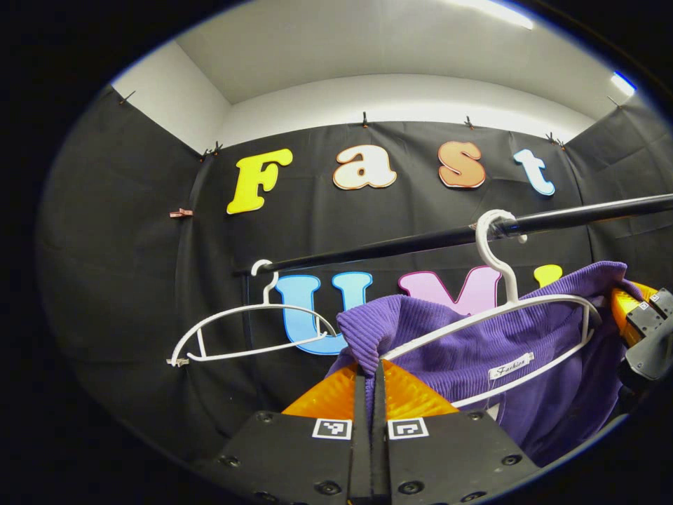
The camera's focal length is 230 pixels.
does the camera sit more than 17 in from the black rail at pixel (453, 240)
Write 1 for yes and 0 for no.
0
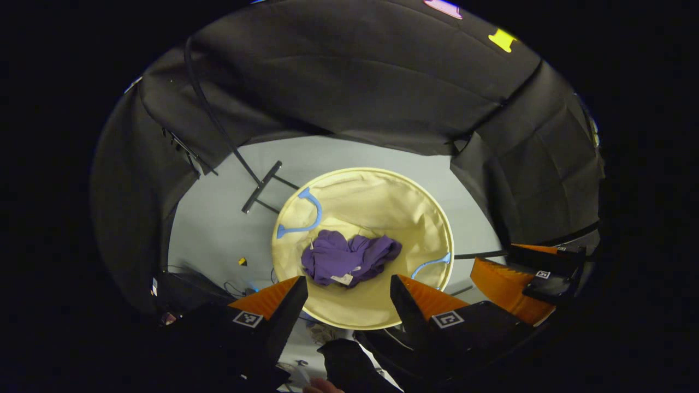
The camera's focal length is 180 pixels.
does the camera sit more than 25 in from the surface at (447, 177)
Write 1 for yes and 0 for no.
1
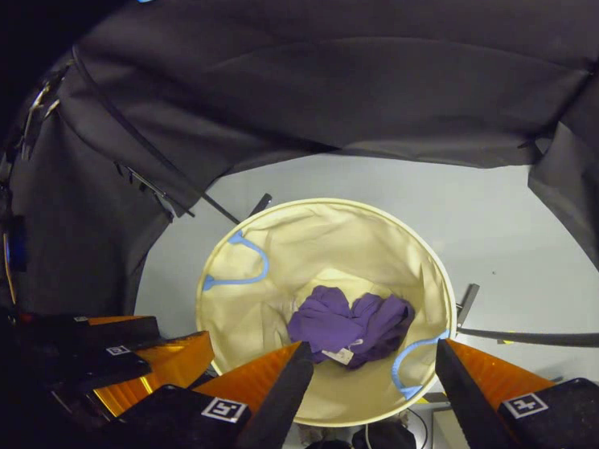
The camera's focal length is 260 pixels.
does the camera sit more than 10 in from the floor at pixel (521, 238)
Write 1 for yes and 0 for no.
1
